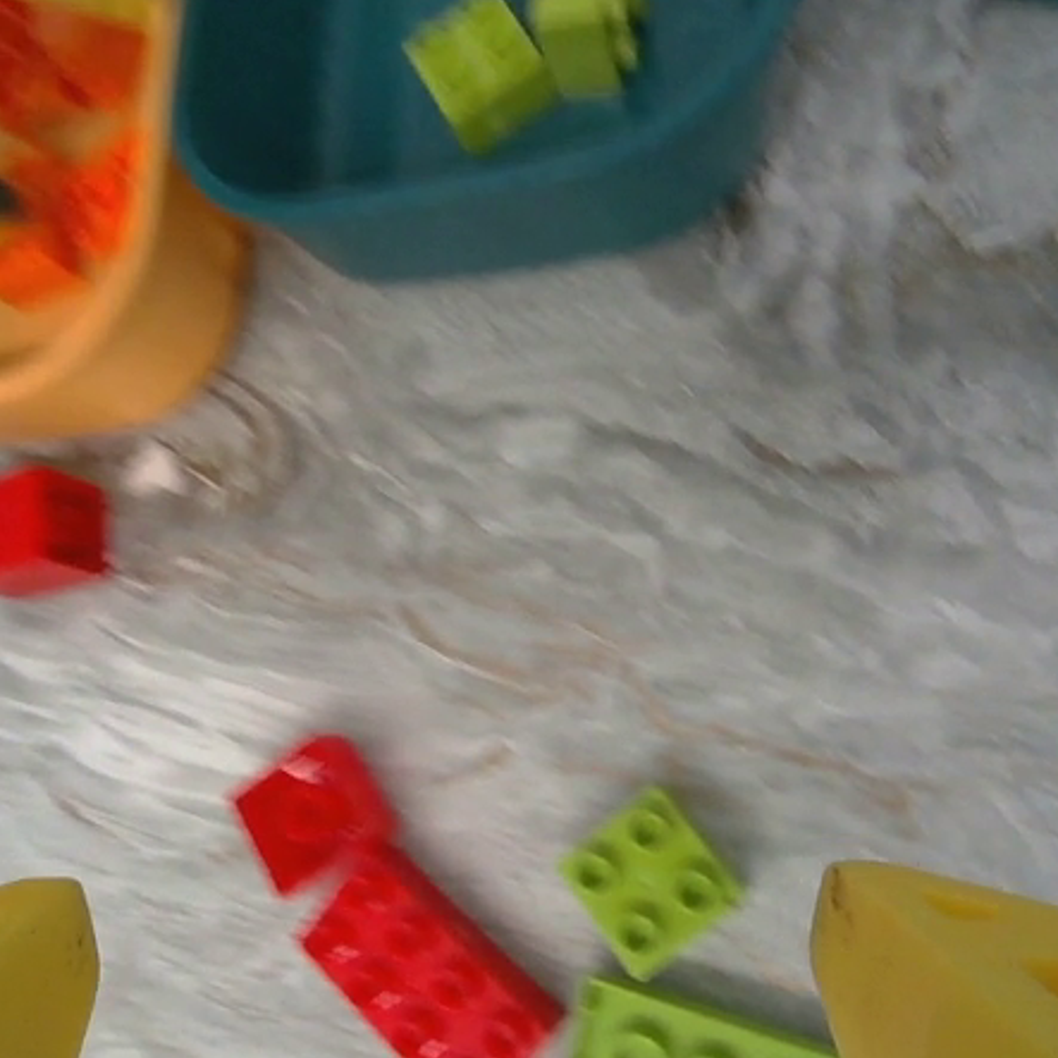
The horizontal direction the square lime brick at (x=650, y=875) must move in the image to reach the long red brick at (x=426, y=982) is left.
The vertical direction in the picture that takes the long red brick at (x=426, y=982) to the small red brick at (x=311, y=808) is up.
Moving the square lime brick at (x=650, y=875) over to the small red brick at (x=311, y=808) requires a horizontal shift in the frame to the left.
